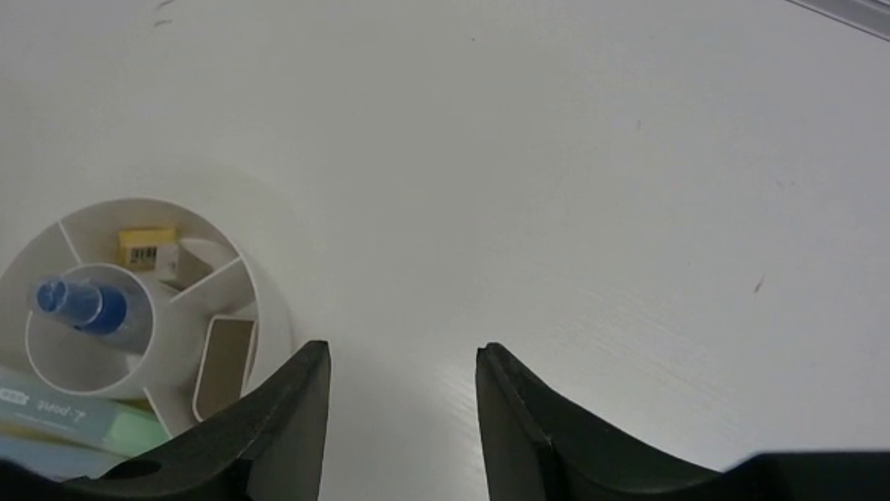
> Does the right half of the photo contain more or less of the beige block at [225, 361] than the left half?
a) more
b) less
b) less
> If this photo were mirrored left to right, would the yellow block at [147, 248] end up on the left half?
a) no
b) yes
a) no
